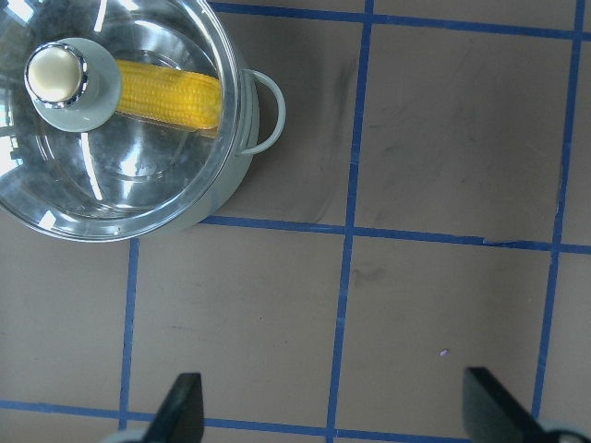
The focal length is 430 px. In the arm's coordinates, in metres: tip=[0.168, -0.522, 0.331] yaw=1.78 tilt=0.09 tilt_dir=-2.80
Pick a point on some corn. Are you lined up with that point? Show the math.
Corn: pixel (171, 96)
Where the gripper would land: (313, 272)
Error right in the image ≈ -0.127 m
Error up in the image ≈ 0.174 m
Image right, in the arm's axes = (cos(yaw), sin(yaw)) = (cos(1.78), sin(1.78)) = (-0.208, 0.978)
Image up, in the arm's axes = (-sin(yaw), cos(yaw)) = (-0.978, -0.208)
Move = error right × image right + error up × image up = -0.127 × (-0.208, 0.978) + 0.174 × (-0.978, -0.208) = (-0.144, -0.160) m
Target = tip + move = (0.168, -0.522) + (-0.144, -0.160) = (0.024, -0.682) m
Length of the move = √((-0.144)² + (-0.160)²) = 0.215 m
Lined up (within 0.02 m)? 0.215 ≥ 0.02, so no
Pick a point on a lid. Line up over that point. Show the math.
Lid: pixel (99, 166)
Where the gripper would land: (313, 272)
Error right in the image ≈ -0.216 m
Error up in the image ≈ 0.118 m
Image right, in the arm's axes = (cos(yaw), sin(yaw)) = (cos(1.78), sin(1.78)) = (-0.208, 0.978)
Image up, in the arm's axes = (-sin(yaw), cos(yaw)) = (-0.978, -0.208)
Move = error right × image right + error up × image up = -0.216 × (-0.208, 0.978) + 0.118 × (-0.978, -0.208) = (-0.070, -0.236) m
Target = tip + move = (0.168, -0.522) + (-0.070, -0.236) = (0.098, -0.758) m
Length of the move = √((-0.070)² + (-0.236)²) = 0.246 m
Lined up before moving (within 0.02 m)? 0.246 ≥ 0.02, so no
